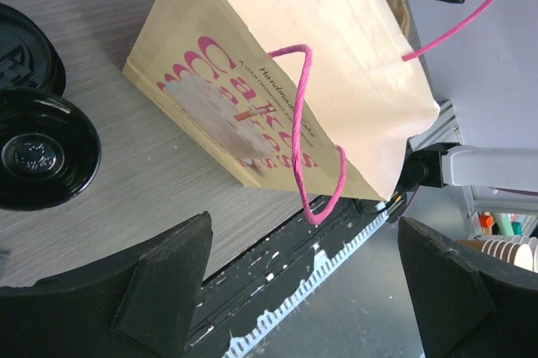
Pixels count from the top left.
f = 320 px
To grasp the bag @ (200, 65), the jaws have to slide left.
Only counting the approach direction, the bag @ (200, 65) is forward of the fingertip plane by 15.0 centimeters.
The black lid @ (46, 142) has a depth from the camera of 30.5 centimeters.
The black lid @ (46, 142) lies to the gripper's left.
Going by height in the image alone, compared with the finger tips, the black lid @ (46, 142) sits higher.
